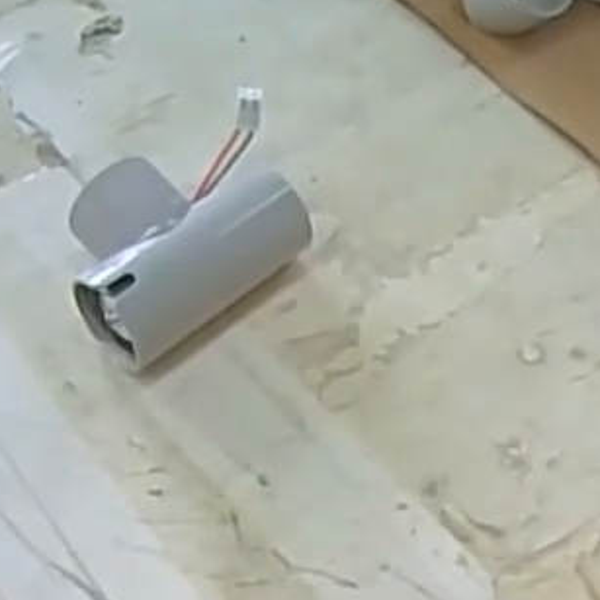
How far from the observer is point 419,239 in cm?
42.0

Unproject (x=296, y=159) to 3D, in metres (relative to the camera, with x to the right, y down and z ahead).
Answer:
(-0.001, -0.052, 0.433)

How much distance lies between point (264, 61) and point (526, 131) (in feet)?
0.35

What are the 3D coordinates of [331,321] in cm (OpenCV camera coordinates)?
(1.1, 0.7, 39.7)

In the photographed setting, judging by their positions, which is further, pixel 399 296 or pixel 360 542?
pixel 399 296

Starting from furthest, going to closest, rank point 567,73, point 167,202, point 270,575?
1. point 567,73
2. point 167,202
3. point 270,575

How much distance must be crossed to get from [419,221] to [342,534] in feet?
0.41

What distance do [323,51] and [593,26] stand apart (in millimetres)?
116

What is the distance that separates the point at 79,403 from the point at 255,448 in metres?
0.06

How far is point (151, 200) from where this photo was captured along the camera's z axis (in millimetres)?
391

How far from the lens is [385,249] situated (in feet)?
1.36

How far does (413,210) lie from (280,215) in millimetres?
65

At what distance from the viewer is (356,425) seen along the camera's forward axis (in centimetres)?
37.4

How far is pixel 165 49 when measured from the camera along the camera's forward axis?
460 mm

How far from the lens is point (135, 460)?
362mm

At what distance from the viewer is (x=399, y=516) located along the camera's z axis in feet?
1.18

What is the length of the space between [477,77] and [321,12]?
7.1 cm

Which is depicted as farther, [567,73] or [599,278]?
[567,73]

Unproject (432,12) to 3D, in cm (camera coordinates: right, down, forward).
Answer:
(5.5, -11.9, 48.2)

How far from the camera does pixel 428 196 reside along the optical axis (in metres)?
0.43

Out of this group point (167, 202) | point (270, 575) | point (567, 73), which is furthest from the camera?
point (567, 73)

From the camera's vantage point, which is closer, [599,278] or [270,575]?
[270,575]

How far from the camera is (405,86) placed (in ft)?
1.51
